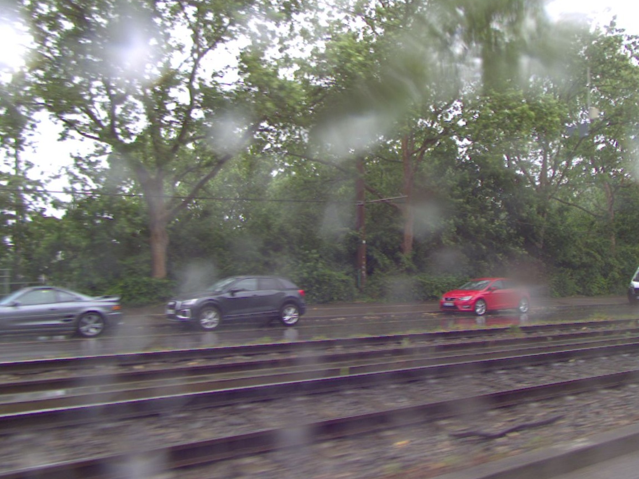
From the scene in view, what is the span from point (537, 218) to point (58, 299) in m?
24.9

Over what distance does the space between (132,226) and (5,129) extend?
22.0 feet

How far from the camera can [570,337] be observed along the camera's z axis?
10.2m

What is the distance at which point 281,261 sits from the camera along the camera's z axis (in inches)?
953

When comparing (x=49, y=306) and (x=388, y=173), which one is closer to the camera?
(x=49, y=306)

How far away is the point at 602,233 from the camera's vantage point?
39134 millimetres

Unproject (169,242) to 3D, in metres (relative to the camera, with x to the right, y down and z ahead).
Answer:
(-6.88, 0.16, 24.96)

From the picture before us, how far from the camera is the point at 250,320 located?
17508 mm

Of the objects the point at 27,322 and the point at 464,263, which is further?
the point at 464,263

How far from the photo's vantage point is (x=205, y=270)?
71.9ft

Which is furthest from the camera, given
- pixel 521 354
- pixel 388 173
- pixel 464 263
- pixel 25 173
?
pixel 388 173

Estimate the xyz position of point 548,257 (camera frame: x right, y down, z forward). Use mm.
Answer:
(14800, 1135, 35138)

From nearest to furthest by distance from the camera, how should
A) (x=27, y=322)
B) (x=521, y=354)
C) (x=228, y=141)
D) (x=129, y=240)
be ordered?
1. (x=521, y=354)
2. (x=27, y=322)
3. (x=228, y=141)
4. (x=129, y=240)

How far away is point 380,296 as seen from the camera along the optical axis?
2616 centimetres

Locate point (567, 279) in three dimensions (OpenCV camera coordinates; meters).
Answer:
(15.66, 2.42, 34.27)

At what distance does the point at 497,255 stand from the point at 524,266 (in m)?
2.97

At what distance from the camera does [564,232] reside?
3226 cm

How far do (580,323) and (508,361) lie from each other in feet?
23.8

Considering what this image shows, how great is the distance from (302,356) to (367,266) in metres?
20.4

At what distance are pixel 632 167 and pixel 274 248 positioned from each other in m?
23.4

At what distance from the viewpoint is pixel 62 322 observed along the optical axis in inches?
516

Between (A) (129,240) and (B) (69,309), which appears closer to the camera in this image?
(B) (69,309)

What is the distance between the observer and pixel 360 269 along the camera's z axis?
26.4 metres
